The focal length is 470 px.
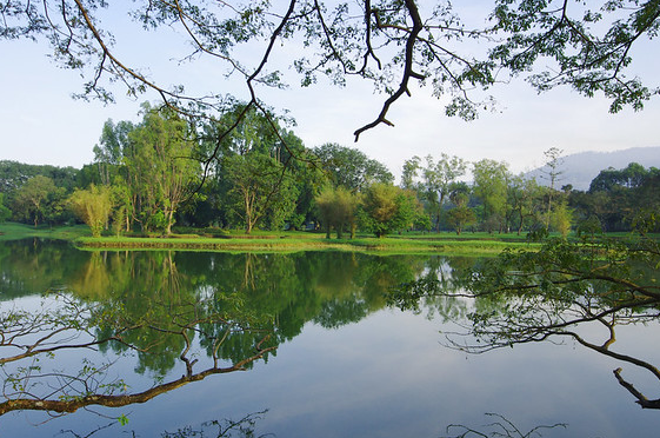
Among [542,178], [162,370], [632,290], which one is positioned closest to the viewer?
[632,290]

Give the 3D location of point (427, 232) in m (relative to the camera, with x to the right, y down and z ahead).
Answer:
(10.03, 1.33, 50.60)

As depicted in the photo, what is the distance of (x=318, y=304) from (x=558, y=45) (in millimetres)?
9912

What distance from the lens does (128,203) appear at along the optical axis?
34.7 metres

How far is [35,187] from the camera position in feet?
166

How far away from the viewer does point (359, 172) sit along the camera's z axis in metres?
50.8

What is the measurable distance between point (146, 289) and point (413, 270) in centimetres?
1165

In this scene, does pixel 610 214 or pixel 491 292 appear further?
pixel 610 214

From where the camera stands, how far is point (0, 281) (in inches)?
605

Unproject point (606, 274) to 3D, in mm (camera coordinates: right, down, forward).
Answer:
(2338, 466, 4292)

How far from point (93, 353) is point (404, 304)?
6359 millimetres

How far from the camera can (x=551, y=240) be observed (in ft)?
15.9

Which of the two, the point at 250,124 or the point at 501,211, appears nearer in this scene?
the point at 250,124

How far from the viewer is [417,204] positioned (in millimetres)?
48685

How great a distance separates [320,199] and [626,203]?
24179 mm

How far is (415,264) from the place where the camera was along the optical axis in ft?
78.4

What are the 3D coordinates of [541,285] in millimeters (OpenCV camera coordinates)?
(1695, 529, 4025)

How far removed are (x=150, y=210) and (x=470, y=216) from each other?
2674 cm

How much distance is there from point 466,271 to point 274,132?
2603 millimetres

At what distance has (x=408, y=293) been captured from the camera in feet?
16.6

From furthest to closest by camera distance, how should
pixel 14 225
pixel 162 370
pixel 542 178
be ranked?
pixel 14 225, pixel 542 178, pixel 162 370

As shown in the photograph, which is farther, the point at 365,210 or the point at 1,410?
the point at 365,210

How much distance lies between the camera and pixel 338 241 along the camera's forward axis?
35.7 m
